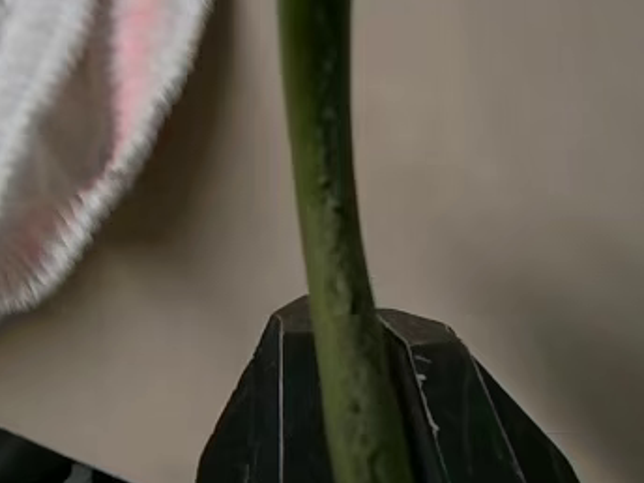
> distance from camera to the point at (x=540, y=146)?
13.2 centimetres
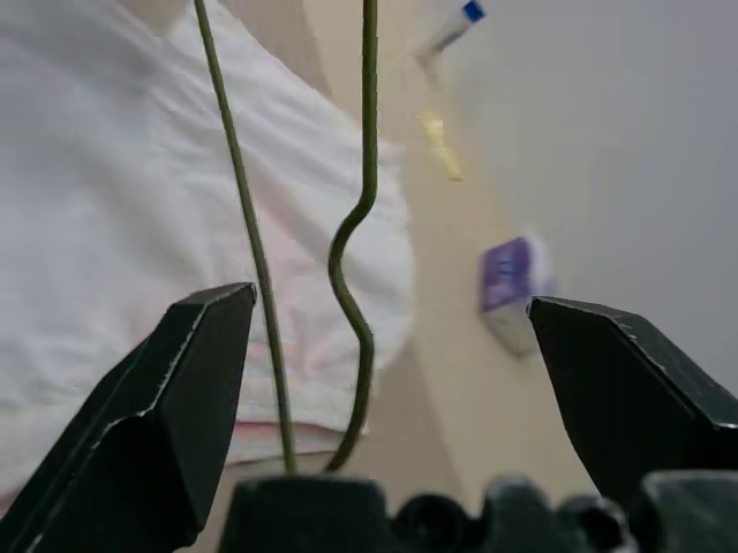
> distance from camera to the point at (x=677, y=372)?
6.3 centimetres
